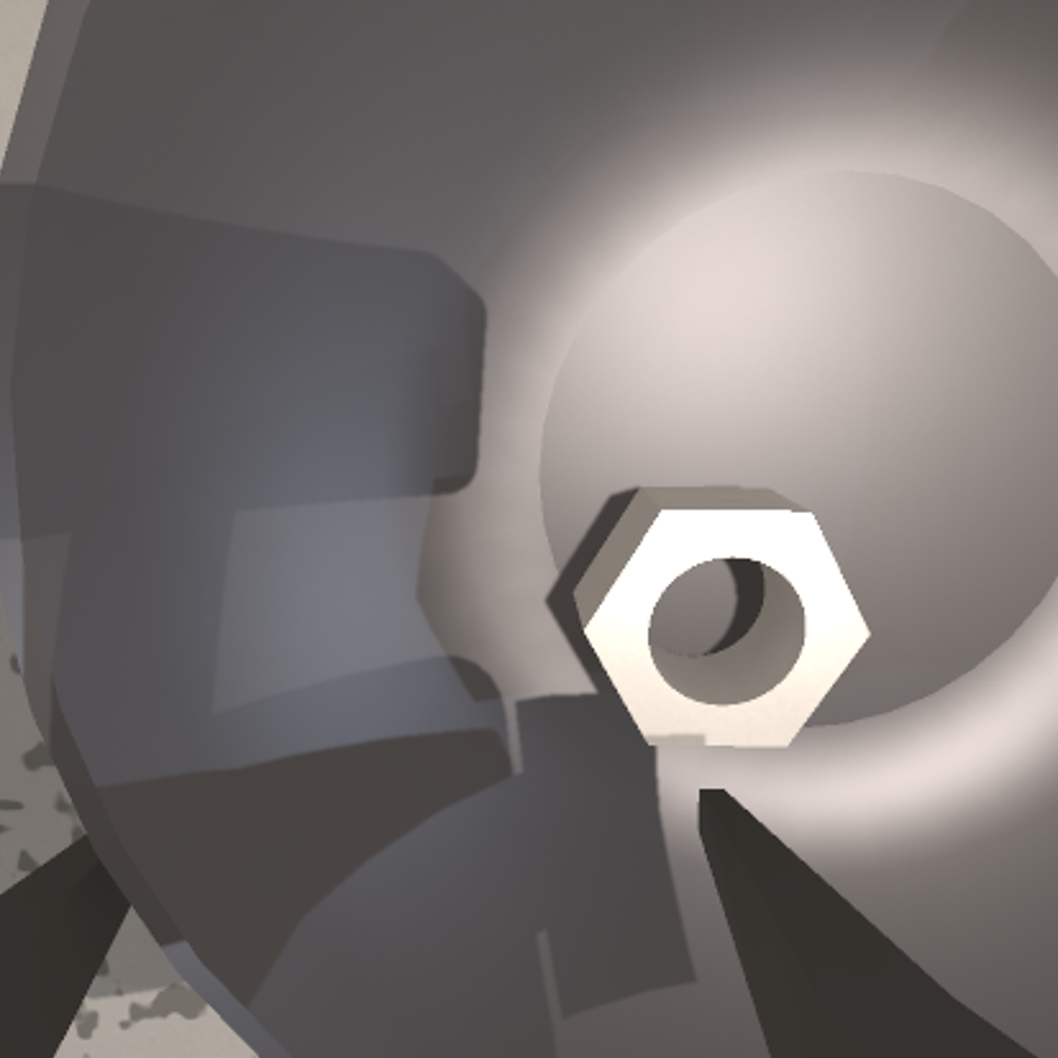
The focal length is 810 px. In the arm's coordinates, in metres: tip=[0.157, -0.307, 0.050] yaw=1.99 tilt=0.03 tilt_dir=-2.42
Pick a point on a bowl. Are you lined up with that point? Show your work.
Bowl: pixel (593, 290)
Going straight down, the gripper lands at: (434, 785)
Gap right in the picture ≈ 0.023 m
Gap up in the picture ≈ 0.067 m
Picture right, in the arm's axes = (cos(yaw), sin(yaw)) = (cos(1.99), sin(1.99)) = (-0.407, 0.913)
Picture up, in the arm's axes = (-sin(yaw), cos(yaw)) = (-0.913, -0.407)
Move = gap right * picture right + gap up * picture up = 0.023 * (-0.407, 0.913) + 0.067 * (-0.913, -0.407) = (-0.071, -0.006) m
Target = tip + move = (0.157, -0.307) + (-0.071, -0.006) = (0.086, -0.313) m
Distance to move = sqrt((-0.071)^2 + (-0.006)^2) = 0.071 m
Lined up (within 0.02 m)? 0.071 >= 0.02, so no
